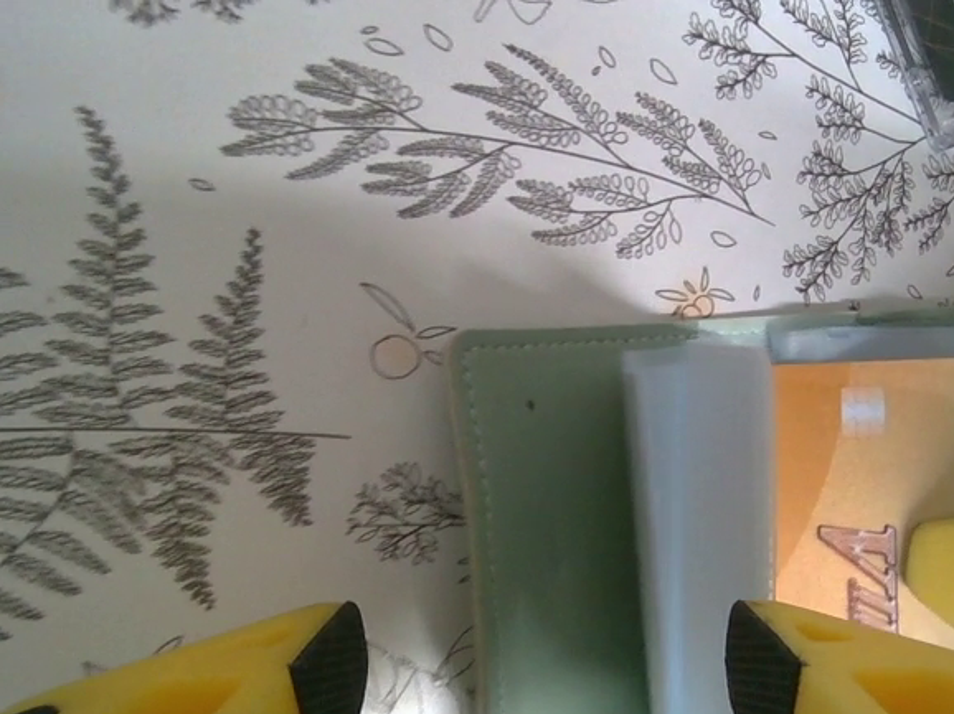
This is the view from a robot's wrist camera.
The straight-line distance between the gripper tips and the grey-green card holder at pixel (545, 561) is 0.025 metres.
